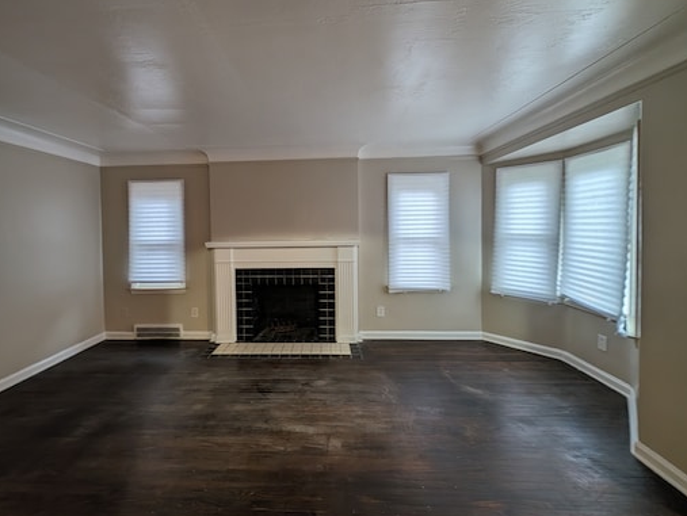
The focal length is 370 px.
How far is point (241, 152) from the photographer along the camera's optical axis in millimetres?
4228

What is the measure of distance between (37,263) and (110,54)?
265cm

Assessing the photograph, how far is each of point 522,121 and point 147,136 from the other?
11.8ft

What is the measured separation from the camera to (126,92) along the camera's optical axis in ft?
7.72

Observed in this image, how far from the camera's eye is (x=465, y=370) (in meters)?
3.73

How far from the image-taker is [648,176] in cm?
231

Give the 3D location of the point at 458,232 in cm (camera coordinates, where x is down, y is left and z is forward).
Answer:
(-32, -134, 450)

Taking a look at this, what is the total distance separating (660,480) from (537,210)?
2.43 m

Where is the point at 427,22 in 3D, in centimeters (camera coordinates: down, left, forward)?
(-111, -39, 171)

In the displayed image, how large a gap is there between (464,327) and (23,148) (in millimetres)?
5000

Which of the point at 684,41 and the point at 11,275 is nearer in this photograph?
the point at 684,41

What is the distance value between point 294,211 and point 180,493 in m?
2.99

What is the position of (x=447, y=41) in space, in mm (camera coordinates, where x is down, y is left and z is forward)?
(-1128, -534, 1906)

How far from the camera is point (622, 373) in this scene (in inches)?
133

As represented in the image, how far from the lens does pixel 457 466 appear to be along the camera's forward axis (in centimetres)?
234

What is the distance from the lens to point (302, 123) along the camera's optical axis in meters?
3.29

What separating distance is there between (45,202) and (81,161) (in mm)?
742

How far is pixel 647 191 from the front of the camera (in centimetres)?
232

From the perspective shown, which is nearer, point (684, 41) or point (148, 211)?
point (684, 41)

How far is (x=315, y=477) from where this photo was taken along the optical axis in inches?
86.3

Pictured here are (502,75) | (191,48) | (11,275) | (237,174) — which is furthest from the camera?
(237,174)

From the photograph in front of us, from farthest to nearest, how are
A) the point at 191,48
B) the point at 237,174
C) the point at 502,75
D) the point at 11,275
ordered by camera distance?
1. the point at 237,174
2. the point at 11,275
3. the point at 502,75
4. the point at 191,48

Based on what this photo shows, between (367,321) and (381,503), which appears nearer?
(381,503)
